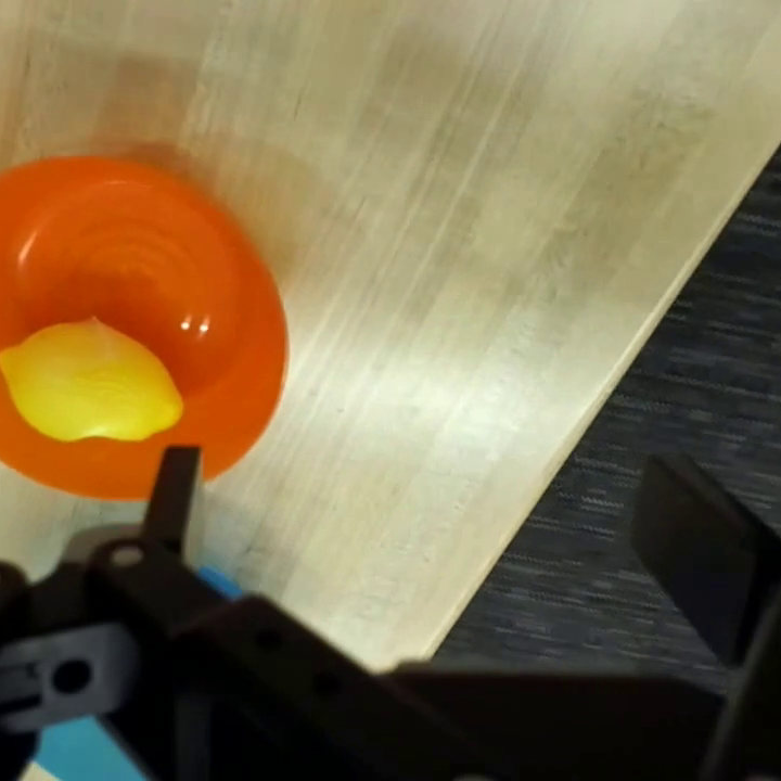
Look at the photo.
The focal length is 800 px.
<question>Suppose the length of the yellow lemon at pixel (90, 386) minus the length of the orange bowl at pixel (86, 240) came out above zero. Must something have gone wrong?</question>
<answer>yes</answer>
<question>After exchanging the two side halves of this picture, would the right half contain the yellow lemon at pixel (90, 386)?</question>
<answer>yes</answer>
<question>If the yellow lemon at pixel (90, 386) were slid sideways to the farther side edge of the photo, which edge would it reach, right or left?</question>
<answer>right</answer>
